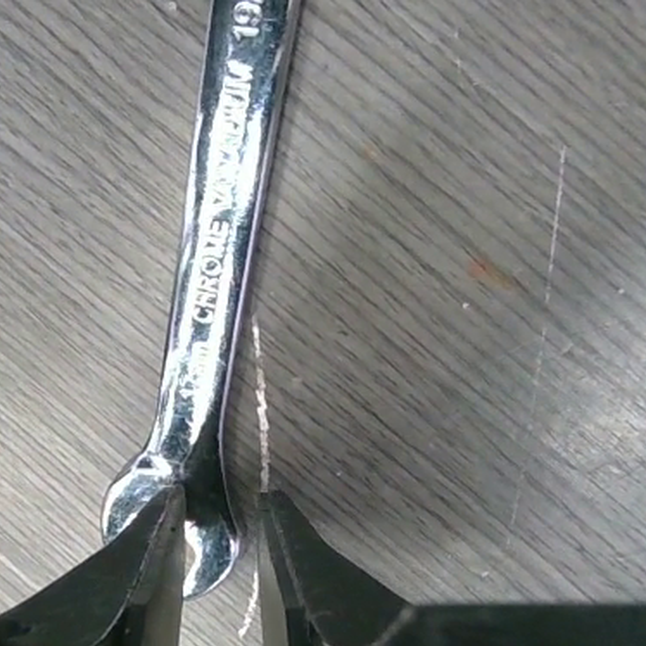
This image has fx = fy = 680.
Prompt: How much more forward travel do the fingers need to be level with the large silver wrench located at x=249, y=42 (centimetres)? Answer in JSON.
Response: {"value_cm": 4.5}

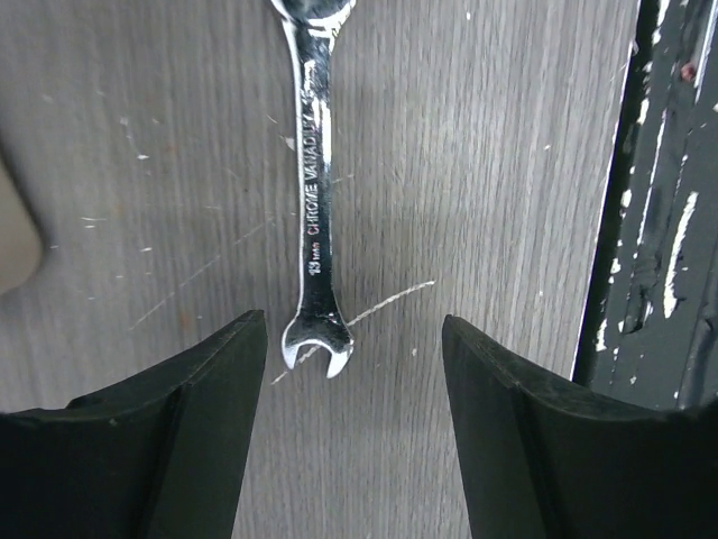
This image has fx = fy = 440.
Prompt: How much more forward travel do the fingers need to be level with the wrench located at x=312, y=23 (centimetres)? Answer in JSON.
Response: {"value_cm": 7.6}

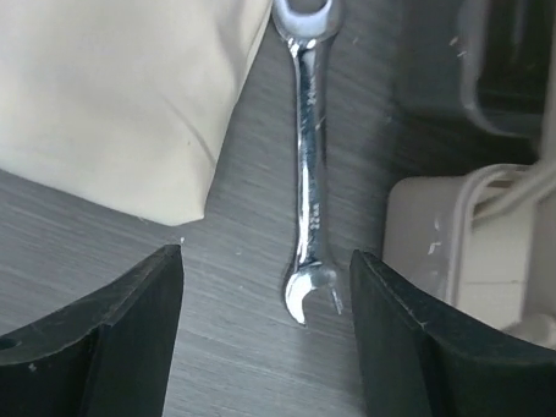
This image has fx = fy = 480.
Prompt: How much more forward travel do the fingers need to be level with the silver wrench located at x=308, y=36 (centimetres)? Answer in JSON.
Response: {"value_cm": 18.5}

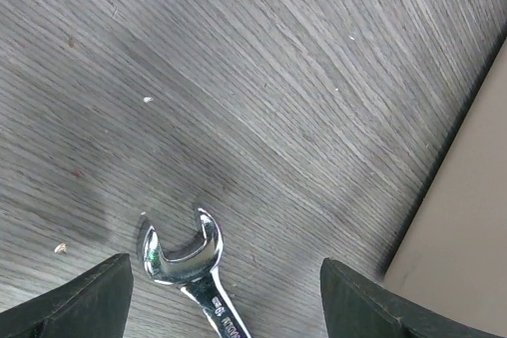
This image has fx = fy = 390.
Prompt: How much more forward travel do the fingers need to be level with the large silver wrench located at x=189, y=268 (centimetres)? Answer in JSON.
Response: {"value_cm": 1.3}

